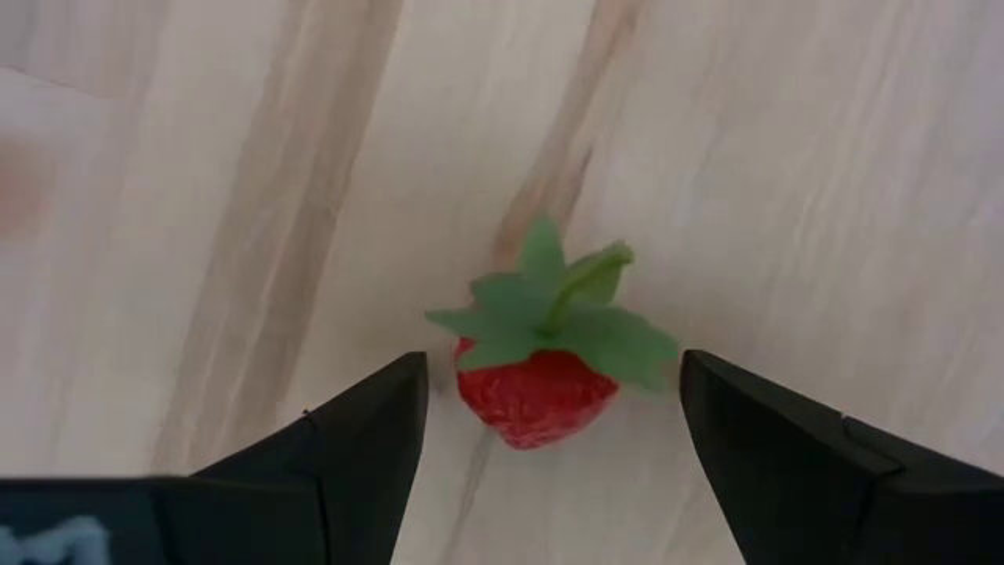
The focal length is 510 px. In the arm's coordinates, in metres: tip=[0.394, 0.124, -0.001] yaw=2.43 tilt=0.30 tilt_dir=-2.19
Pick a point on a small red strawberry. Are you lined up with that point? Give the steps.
Small red strawberry: pixel (552, 347)
Going straight down, the gripper lands at: (552, 370)
Error right in the picture ≈ -0.001 m
Error up in the picture ≈ 0.009 m
Picture right, in the arm's axes = (cos(yaw), sin(yaw)) = (cos(2.43), sin(2.43)) = (-0.757, 0.653)
Picture up, in the arm's axes = (-sin(yaw), cos(yaw)) = (-0.653, -0.757)
Move = error right × picture right + error up × picture up = -0.001 × (-0.757, 0.653) + 0.009 × (-0.653, -0.757) = (-0.005, -0.007) m
Goal = tip + move = (0.394, 0.124) + (-0.005, -0.007) = (0.389, 0.117) m
Length of the move = √((-0.005)² + (-0.007)²) = 0.009 m
Lined up (within 0.02 m)? 0.009 < 0.02, so yes
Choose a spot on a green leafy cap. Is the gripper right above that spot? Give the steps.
Green leafy cap: pixel (542, 308)
Going straight down, the gripper lands at: (552, 370)
Error right in the picture ≈ -0.003 m
Error up in the picture ≈ 0.016 m
Picture right, in the arm's axes = (cos(yaw), sin(yaw)) = (cos(2.43), sin(2.43)) = (-0.757, 0.653)
Picture up, in the arm's axes = (-sin(yaw), cos(yaw)) = (-0.653, -0.757)
Move = error right × picture right + error up × picture up = -0.003 × (-0.757, 0.653) + 0.016 × (-0.653, -0.757) = (-0.008, -0.014) m
Goal = tip + move = (0.394, 0.124) + (-0.008, -0.014) = (0.386, 0.110) m
Length of the move = √((-0.008)² + (-0.014)²) = 0.016 m
Lined up (within 0.02 m)? 0.016 < 0.02, so yes
